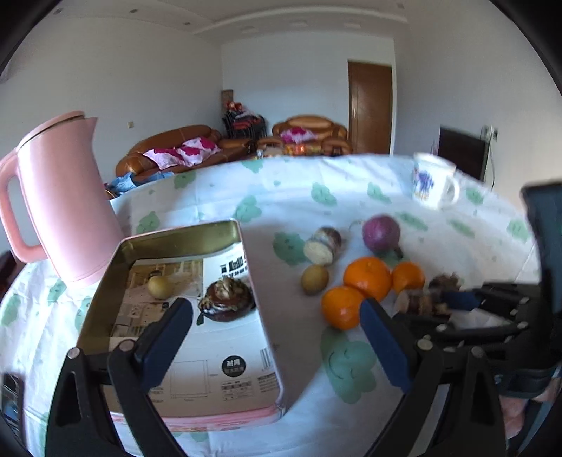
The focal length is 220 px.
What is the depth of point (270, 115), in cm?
382.6
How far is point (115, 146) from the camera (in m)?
1.88
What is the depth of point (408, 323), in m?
0.13
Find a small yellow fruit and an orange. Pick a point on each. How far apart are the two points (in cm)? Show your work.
Small yellow fruit: at (315, 278), depth ≈ 19.5 cm
Orange: at (369, 275), depth ≈ 17.3 cm
Gap in the image plane ≈ 4.6 cm
Depth gap = 19.5 - 17.3 = 2.2 cm
Distance = sqrt(gap in the image plane^2 + depth gap^2) = sqrt(4.6^2 + 2.2^2) = 5.1 cm
